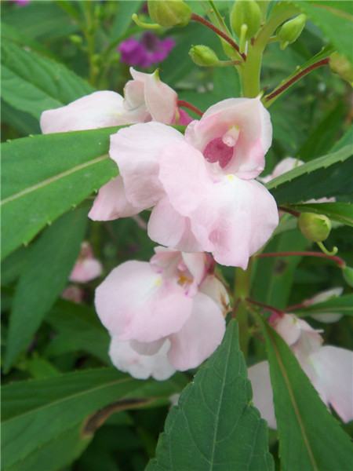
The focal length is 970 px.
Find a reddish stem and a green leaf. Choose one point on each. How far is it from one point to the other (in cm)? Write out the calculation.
Reddish stem: at (305, 254), depth ≈ 26.2 cm
Green leaf: at (43, 279), depth ≈ 33.2 cm
Gap in the image plane ≈ 8.1 cm
Depth gap = 33.2 − 26.2 = 7.0 cm
Total distance = √(gap in the image plane² + depth gap²) = √(8.1² + 7.0²) = 10.7 cm
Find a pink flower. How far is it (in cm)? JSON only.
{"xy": [198, 184], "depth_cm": 20.9}
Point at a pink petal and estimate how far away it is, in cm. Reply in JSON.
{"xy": [141, 303], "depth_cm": 24.6}
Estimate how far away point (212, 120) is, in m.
0.220
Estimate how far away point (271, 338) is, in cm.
26.4
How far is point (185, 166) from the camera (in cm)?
20.8
